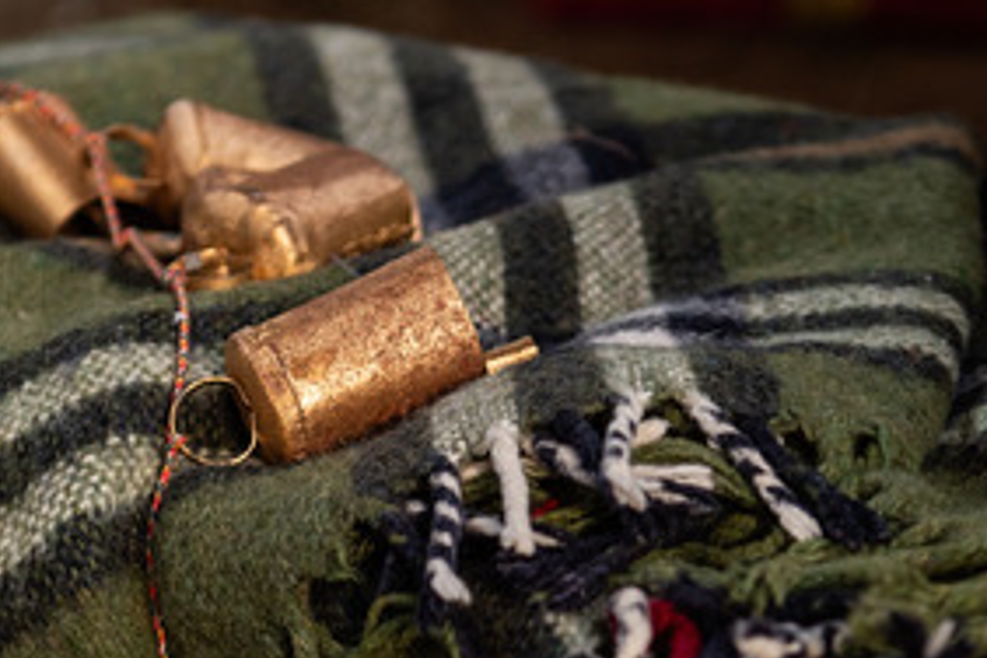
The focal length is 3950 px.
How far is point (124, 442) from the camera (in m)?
1.12
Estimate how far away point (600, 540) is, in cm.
106.1
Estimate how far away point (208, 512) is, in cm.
109.3
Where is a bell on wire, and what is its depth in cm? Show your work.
Location: (358, 358)
Endpoints: (197, 386), (530, 341)
Apparent size = √((530 − 197)² + (386 − 341)²) = 336 px
True size ≈ 9.6 cm
Depth = focal length × true size / apparent size = 3950 × 9.6 / 336 = 112.9 cm
